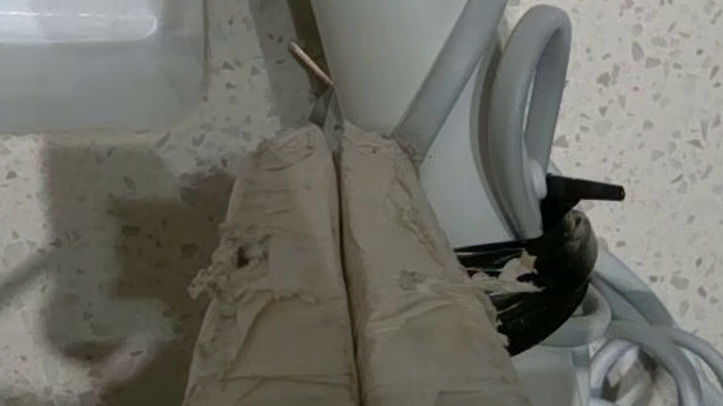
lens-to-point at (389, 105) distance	16.8 centimetres
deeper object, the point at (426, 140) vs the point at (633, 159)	The point at (633, 159)
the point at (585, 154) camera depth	22.3 centimetres
